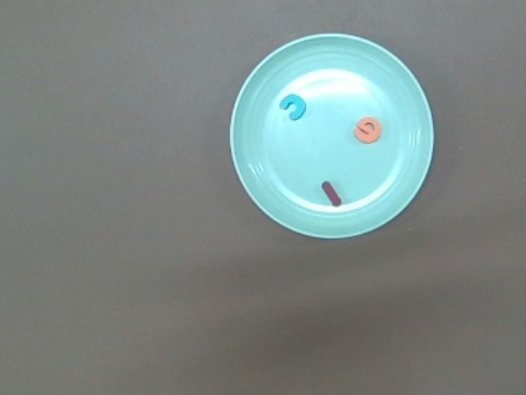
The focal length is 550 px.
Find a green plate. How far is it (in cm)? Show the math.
Position in the image: (346, 81)
Opposite edges: (259, 64), (403, 208)
Apparent size = √((403 − 259)² + (208 − 64)²) = 204 px
Real size ≈ 19.7 cm
Depth = focal length × real size ÷ apparent size = 550 × 19.7 ÷ 204 = 53.1 cm
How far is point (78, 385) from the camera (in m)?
0.59
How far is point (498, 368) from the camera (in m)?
0.60
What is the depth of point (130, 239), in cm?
56.5
